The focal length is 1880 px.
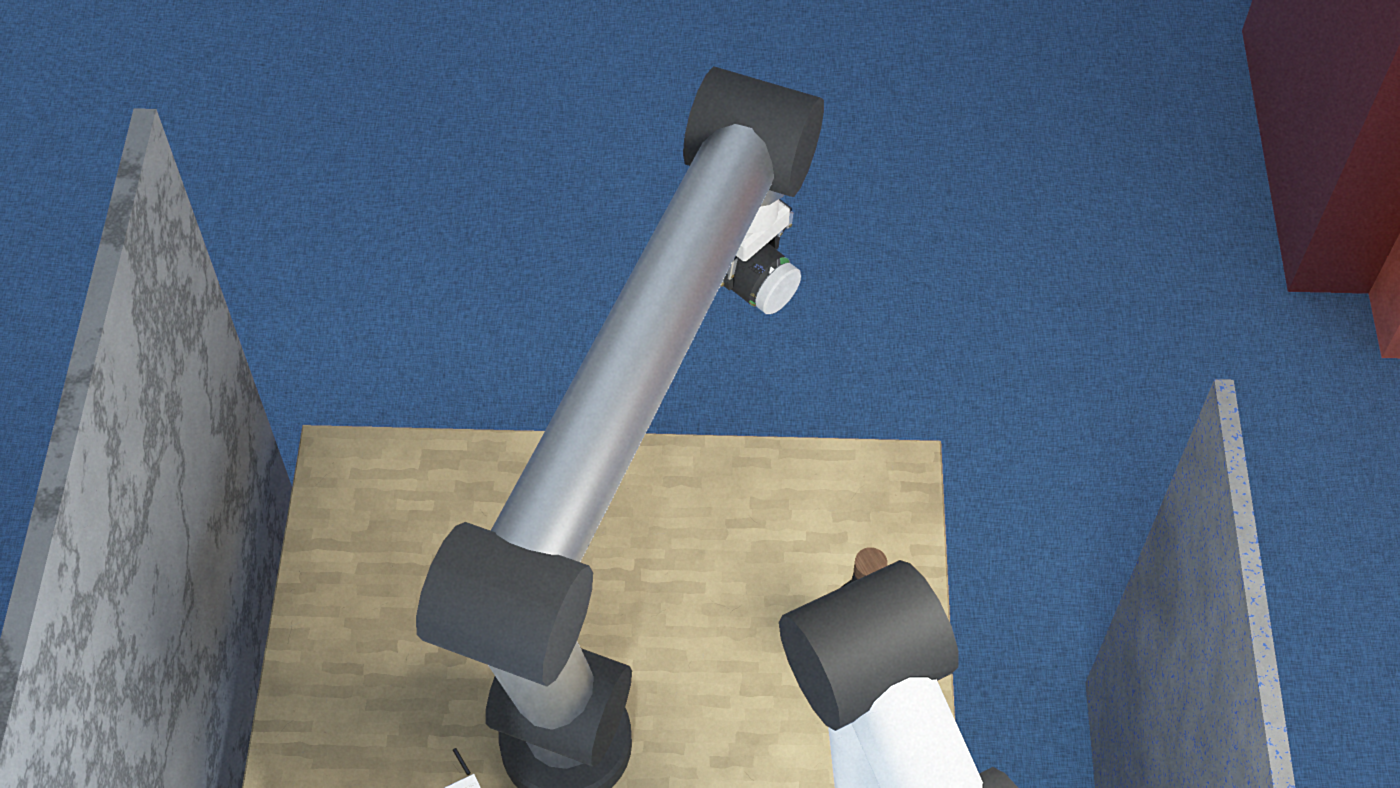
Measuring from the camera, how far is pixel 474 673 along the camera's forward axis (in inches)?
75.32

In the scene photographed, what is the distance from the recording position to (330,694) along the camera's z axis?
190.0cm

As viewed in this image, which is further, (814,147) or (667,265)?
(814,147)

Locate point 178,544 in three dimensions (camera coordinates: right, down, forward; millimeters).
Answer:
(-487, 141, 1754)

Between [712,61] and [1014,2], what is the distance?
0.554 metres

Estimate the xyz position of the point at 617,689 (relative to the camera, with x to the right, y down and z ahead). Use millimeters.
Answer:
(-77, 275, 1744)

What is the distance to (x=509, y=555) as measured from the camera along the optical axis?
4.773 ft

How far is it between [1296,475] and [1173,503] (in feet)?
2.471

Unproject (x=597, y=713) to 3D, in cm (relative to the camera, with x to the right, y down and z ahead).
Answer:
(-9.4, 29.2, 171.4)

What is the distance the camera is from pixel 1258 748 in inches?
69.93

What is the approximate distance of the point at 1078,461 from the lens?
110.68 inches

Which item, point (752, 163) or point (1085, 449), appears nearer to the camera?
point (752, 163)

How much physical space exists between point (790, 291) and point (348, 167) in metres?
1.343

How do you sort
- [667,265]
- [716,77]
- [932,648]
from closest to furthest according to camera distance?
[932,648] → [667,265] → [716,77]

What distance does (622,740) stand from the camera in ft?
6.027

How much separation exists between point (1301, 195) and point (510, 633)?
6.239 ft

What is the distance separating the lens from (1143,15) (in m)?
3.306

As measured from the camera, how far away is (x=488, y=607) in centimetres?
143.4

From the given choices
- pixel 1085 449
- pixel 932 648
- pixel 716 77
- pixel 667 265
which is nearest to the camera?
pixel 932 648

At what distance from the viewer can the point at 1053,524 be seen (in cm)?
275.3

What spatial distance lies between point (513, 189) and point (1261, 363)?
4.021 ft

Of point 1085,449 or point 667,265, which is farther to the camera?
point 1085,449

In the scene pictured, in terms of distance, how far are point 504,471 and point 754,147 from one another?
507 mm
